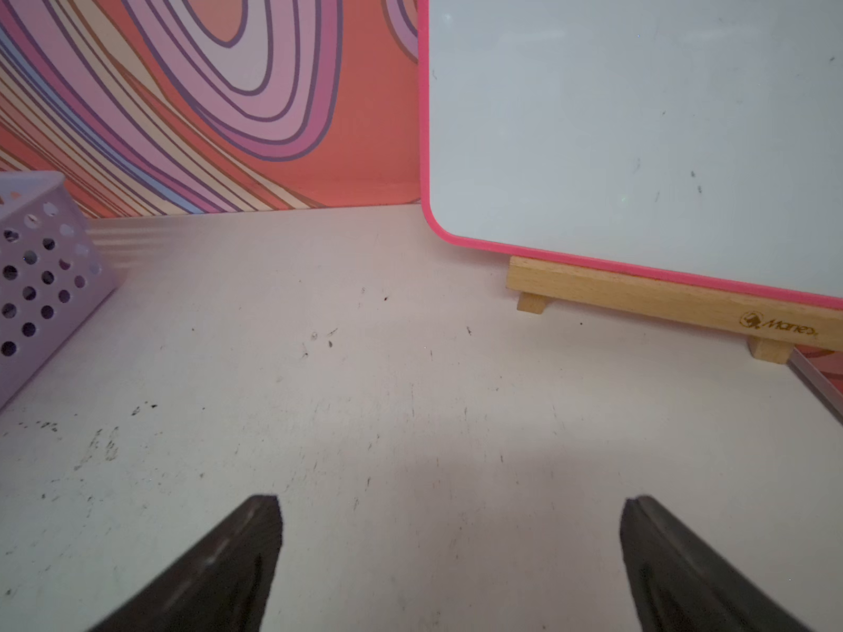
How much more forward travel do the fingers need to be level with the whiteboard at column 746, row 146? 124 mm
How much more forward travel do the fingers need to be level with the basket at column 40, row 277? 144 mm
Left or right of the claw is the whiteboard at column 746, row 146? Right
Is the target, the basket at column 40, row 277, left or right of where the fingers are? Left
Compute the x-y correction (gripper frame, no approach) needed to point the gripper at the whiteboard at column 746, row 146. 135 mm right, then 80 mm up
